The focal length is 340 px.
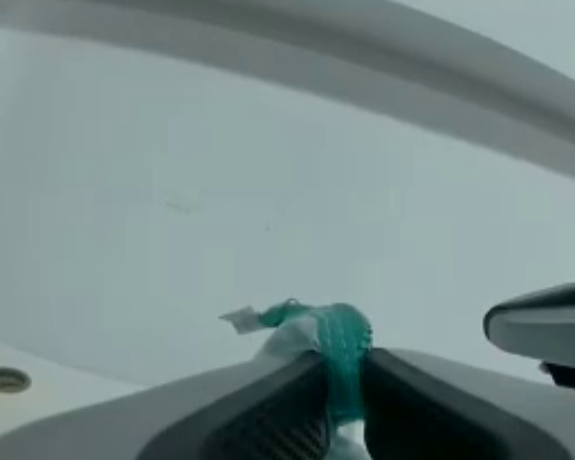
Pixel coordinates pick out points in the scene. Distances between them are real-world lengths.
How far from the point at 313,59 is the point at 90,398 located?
2.326ft

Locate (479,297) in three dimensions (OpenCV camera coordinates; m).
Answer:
(0.411, 0.157, 0.666)

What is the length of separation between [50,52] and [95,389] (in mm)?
681

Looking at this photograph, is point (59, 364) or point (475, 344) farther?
point (475, 344)

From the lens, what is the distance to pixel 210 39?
2.113 feet

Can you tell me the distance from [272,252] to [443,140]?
432 millimetres

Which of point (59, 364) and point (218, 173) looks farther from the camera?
point (218, 173)

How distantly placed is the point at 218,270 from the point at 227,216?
0.336 feet

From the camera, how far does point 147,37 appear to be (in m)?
0.640

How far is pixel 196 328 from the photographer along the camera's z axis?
644mm

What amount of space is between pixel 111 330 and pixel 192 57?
56.7 centimetres

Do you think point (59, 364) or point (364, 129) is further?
point (364, 129)

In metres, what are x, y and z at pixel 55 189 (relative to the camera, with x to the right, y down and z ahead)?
(-0.474, -0.070, 0.638)

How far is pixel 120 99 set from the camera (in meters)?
0.640

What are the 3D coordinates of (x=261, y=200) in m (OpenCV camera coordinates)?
(-0.050, -0.055, 0.650)

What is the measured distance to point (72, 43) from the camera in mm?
634

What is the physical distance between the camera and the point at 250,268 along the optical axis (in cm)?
64.9

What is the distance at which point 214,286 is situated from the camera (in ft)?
2.121

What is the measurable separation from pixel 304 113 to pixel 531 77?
50.8 cm

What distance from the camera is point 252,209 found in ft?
2.132

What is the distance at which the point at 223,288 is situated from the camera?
25.46 inches
